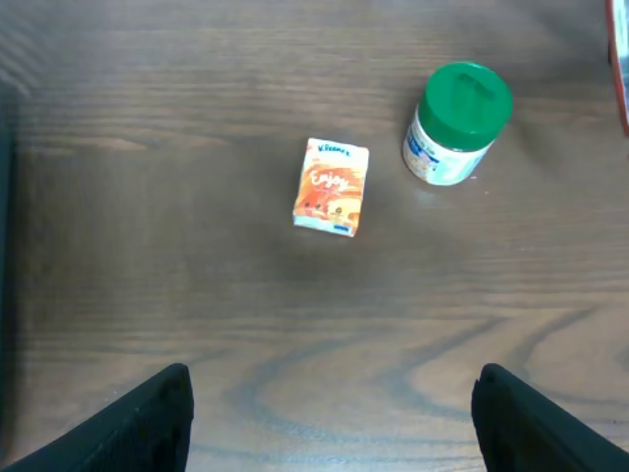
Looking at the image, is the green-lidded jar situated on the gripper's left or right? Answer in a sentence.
In the photo, the green-lidded jar is found to the right of the gripper.
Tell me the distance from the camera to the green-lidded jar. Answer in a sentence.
The distance between the lens and the green-lidded jar is 30.9 centimetres.
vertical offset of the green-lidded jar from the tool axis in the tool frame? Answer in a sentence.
The up/down move of the end effector in its own frame that lines it up with the green-lidded jar is 1.7 centimetres up.
